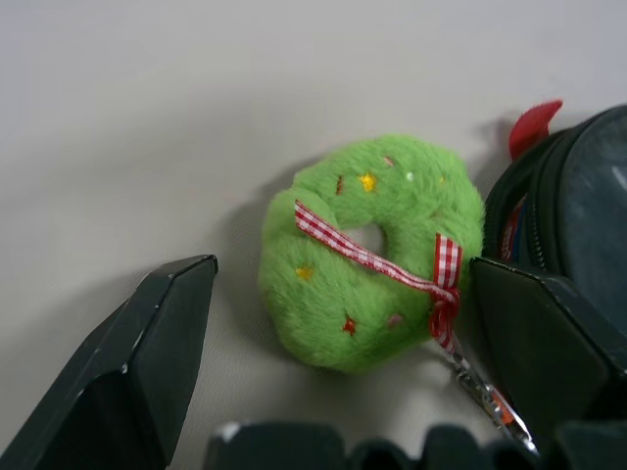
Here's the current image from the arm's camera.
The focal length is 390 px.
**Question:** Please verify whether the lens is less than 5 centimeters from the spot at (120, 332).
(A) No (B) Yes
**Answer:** A

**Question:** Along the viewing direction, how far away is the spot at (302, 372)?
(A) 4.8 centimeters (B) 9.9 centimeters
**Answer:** B

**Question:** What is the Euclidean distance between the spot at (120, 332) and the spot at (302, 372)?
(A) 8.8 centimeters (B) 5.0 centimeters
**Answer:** B

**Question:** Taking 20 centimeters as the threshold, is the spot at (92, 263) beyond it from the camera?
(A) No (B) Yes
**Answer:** A

